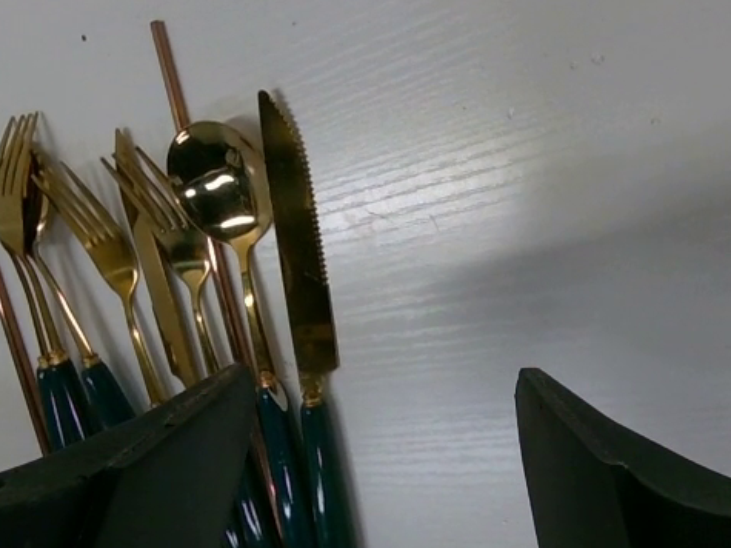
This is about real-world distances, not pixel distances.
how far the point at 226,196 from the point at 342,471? The distance of the point at 226,196 from the point at 342,471 is about 11.7 cm.
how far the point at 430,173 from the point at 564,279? The distance of the point at 430,173 from the point at 564,279 is about 5.6 cm.
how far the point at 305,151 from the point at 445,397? The distance of the point at 305,151 from the point at 445,397 is about 10.2 cm.
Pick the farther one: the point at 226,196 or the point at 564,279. Between the point at 226,196 and the point at 564,279, the greater distance from the camera belongs to the point at 226,196.
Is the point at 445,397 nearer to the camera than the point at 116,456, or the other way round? Between the point at 116,456 and the point at 445,397, the one that comes first in depth is the point at 116,456.
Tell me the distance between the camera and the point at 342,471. In camera coordinates, the point at 342,471 has a depth of 24.3 cm.
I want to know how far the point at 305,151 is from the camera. The point at 305,151 is at a depth of 21.9 cm.
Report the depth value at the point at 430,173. The point at 430,173 lies at roughly 20.1 cm from the camera.
